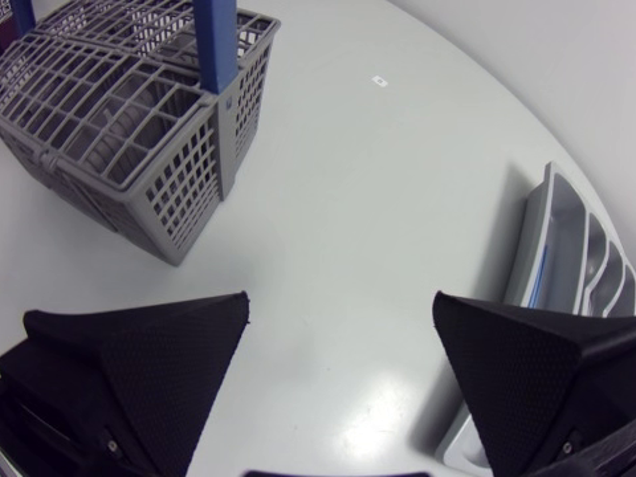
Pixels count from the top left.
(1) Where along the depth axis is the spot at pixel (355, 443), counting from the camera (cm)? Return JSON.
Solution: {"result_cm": 19.0}
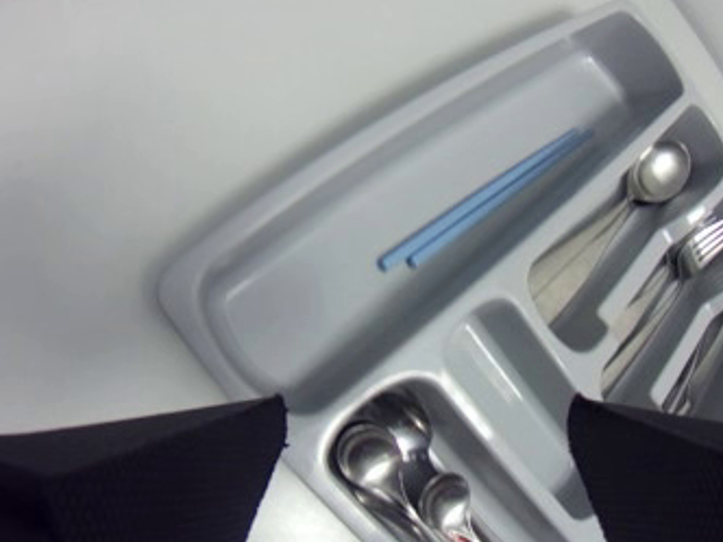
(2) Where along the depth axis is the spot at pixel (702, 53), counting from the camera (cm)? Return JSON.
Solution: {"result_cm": 40.6}
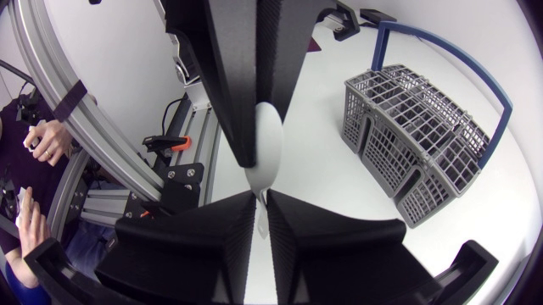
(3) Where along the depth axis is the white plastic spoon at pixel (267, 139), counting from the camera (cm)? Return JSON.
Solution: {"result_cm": 6.5}
